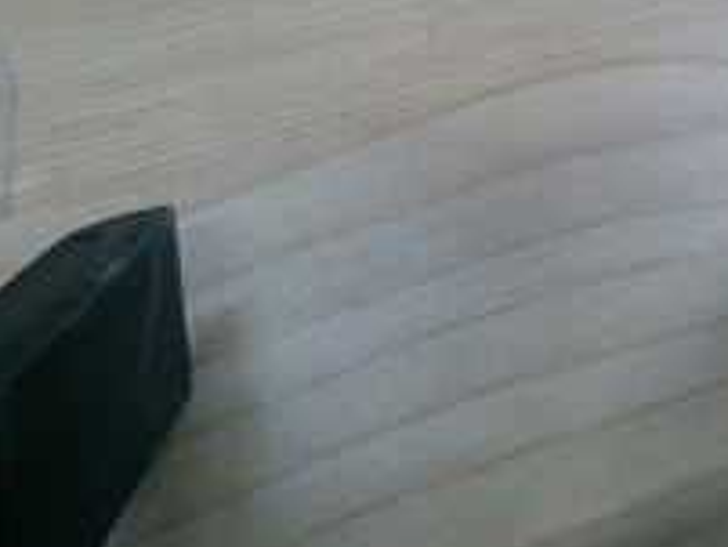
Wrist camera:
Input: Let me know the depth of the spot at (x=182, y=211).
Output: 11.6 cm.
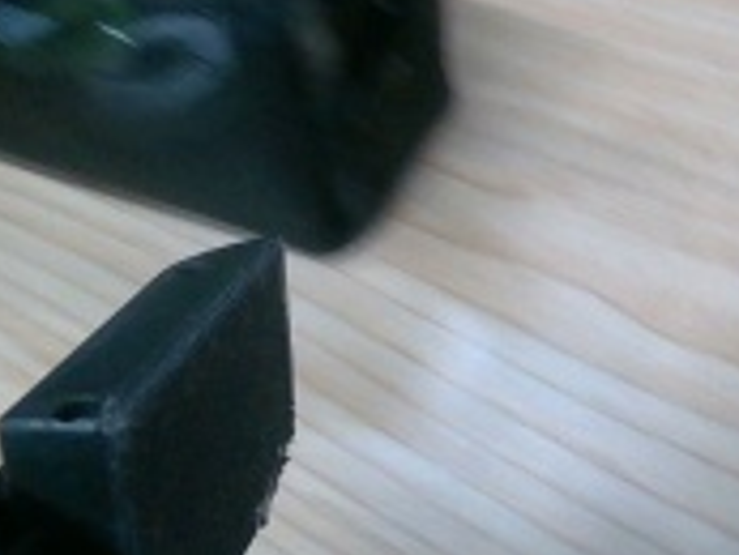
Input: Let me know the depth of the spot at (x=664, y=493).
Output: 14.5 cm.
